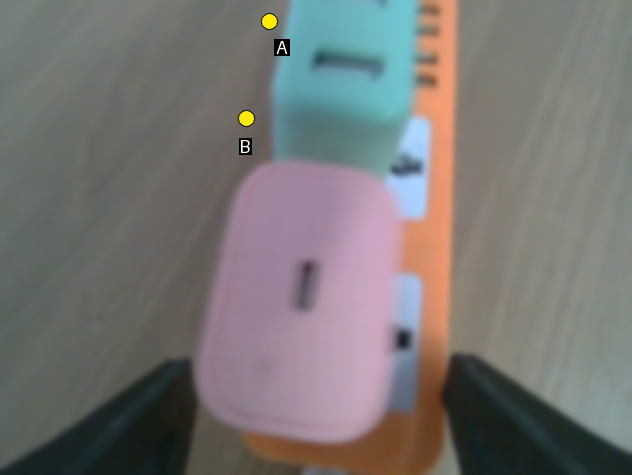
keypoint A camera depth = 0.18 m
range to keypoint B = 0.16 m
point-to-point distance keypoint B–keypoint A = 0.05 m
